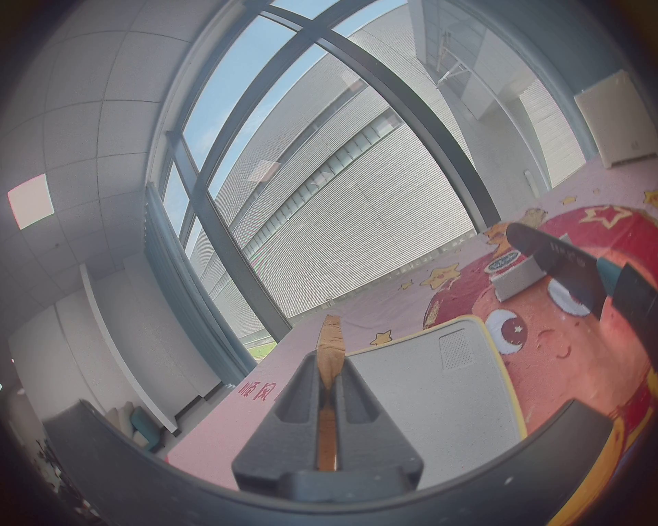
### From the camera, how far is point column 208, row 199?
1.31 m

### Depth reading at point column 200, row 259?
1.71 m

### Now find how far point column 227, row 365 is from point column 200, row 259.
1.19 m

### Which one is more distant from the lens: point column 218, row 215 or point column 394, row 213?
point column 218, row 215

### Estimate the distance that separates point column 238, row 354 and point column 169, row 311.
1.84 m

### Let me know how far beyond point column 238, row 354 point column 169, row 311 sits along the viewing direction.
0.70 m

